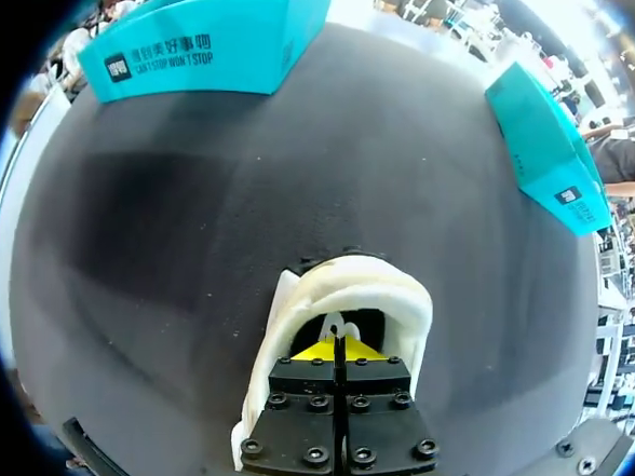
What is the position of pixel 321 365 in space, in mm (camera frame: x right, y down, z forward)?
(1, 50, 79)

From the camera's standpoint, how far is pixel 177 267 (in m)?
0.173

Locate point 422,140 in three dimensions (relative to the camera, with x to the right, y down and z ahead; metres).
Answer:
(0.132, -0.128, 0.251)

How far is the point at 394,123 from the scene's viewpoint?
252mm

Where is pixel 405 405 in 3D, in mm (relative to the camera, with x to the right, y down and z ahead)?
(28, 56, 56)

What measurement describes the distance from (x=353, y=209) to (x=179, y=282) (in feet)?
0.563

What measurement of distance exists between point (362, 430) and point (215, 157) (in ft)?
0.789

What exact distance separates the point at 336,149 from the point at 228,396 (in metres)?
0.259

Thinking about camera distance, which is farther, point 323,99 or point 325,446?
point 323,99

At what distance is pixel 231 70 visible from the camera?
202 millimetres

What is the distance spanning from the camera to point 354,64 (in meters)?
0.283

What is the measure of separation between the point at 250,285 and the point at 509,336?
31.7 cm

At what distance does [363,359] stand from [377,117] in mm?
269

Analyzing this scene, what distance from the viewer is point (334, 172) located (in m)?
0.217

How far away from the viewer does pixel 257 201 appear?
0.199 metres

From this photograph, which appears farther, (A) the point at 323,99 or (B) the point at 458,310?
(A) the point at 323,99

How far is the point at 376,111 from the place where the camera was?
0.253m

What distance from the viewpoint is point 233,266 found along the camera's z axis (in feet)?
0.594

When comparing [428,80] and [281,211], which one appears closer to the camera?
[281,211]

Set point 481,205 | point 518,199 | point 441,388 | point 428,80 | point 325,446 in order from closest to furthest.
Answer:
point 325,446 < point 441,388 < point 481,205 < point 518,199 < point 428,80

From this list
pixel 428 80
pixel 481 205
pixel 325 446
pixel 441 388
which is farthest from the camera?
pixel 428 80

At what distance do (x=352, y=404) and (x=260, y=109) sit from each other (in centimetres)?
27.7

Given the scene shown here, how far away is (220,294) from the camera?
173mm
